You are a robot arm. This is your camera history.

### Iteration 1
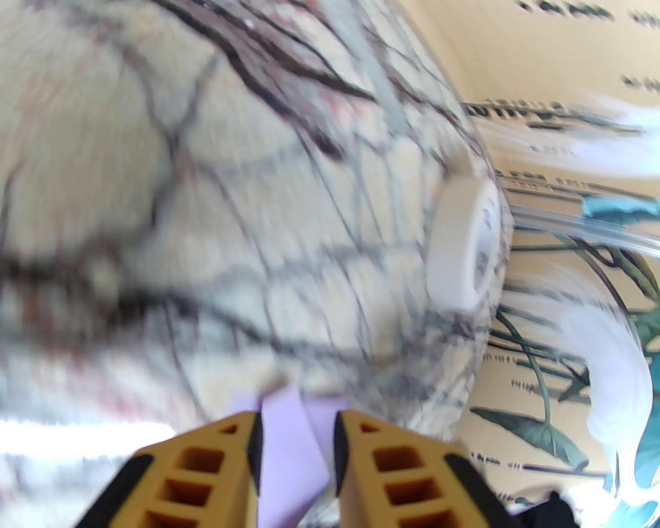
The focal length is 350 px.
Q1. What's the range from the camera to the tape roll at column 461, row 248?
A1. Roughly 23.5cm

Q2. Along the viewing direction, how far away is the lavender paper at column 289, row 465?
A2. Roughly 18.0cm


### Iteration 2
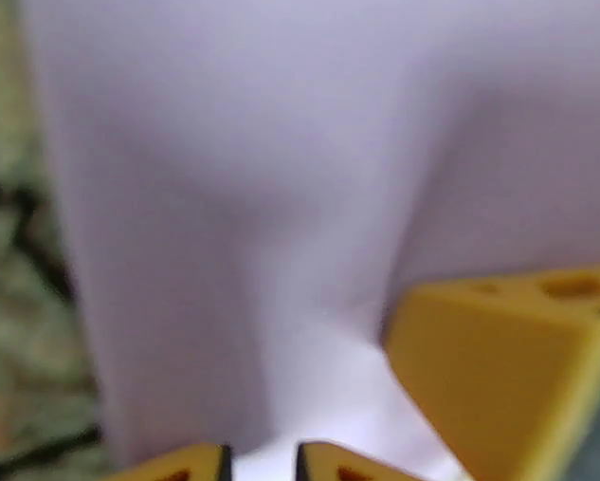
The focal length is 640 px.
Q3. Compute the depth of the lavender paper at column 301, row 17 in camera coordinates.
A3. Roughly 8.2cm

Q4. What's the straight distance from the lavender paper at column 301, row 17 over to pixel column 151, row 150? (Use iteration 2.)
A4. Roughly 2.7cm

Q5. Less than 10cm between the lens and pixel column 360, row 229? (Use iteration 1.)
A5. Nope


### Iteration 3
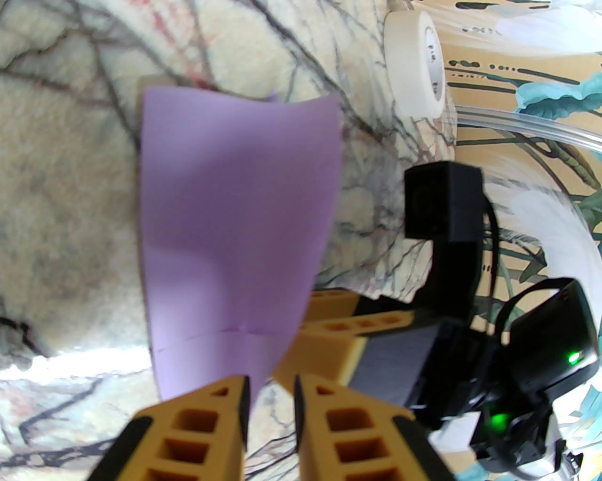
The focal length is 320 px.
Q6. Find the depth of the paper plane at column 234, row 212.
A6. Roughly 13.1cm

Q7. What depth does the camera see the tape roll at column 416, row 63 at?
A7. Roughly 21.9cm

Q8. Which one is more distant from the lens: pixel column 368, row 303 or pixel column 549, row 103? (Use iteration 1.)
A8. Pixel column 549, row 103


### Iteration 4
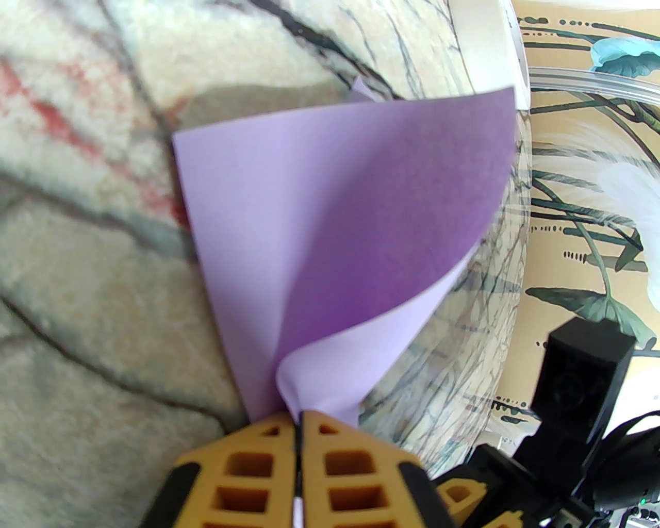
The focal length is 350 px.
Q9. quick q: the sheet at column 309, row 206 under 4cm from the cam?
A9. Nope

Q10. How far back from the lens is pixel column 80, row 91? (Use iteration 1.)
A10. Roughly 7.4cm

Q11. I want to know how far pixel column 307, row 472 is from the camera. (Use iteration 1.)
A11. Roughly 19.8cm

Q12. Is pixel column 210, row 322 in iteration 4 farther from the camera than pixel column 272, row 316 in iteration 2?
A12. Nope

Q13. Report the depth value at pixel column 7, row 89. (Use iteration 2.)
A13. Roughly 6.6cm

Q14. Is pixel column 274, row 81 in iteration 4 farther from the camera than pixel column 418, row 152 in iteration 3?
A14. Nope

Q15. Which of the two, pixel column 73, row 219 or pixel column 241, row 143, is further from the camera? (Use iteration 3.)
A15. Pixel column 241, row 143

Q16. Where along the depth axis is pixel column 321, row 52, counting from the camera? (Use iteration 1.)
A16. Roughly 13.9cm

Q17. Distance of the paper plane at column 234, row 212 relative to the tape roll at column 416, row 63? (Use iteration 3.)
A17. Roughly 21.6cm

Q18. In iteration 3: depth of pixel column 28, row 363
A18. Roughly 7.4cm

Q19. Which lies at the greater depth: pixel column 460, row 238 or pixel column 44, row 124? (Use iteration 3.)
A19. Pixel column 460, row 238

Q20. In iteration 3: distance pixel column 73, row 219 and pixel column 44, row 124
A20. Roughly 3.2cm

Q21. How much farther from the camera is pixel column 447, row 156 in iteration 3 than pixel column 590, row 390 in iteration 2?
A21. 43.2cm

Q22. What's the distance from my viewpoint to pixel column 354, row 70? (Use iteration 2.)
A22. Roughly 8.8cm

